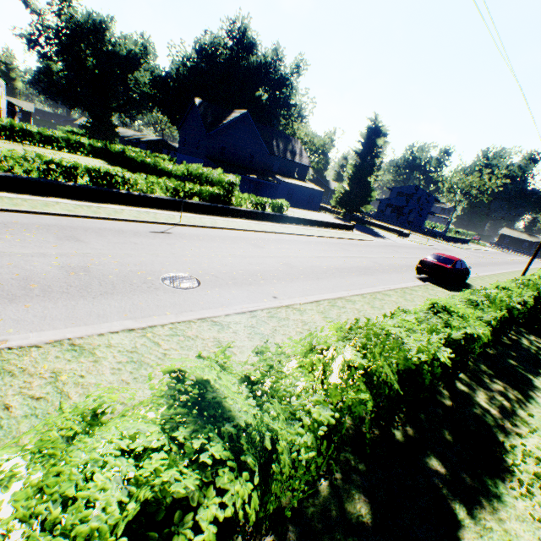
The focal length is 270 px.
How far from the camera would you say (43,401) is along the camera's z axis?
11.7 ft

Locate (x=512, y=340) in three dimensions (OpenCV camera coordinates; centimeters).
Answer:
(922, 265, 1030)

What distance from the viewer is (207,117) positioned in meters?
37.5

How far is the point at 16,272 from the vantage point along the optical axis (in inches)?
253

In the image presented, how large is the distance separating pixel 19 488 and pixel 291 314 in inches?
233

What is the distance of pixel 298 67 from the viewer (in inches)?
2044

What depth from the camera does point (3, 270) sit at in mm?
6371

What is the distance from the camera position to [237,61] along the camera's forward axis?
163 feet

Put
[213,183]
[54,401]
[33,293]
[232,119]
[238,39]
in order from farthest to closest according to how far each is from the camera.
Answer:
[238,39] > [232,119] > [213,183] > [33,293] > [54,401]

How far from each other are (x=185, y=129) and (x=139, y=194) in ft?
104

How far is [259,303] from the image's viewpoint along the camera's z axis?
8.02 metres

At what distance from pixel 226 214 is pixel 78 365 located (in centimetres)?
1653

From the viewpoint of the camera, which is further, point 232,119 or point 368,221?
point 368,221

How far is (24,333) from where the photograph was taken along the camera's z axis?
187 inches

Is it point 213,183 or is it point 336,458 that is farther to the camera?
point 213,183

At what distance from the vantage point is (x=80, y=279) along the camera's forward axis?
6855 mm

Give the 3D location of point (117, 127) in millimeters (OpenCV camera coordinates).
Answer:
(-38781, -36217, 68375)

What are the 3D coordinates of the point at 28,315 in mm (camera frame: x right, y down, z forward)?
(-4634, 865, 5176)

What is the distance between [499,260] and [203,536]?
53.7m

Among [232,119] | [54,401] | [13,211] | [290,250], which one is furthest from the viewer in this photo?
[232,119]

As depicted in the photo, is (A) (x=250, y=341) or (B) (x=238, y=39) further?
(B) (x=238, y=39)

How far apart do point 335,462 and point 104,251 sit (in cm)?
891

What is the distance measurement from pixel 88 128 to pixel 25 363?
266ft
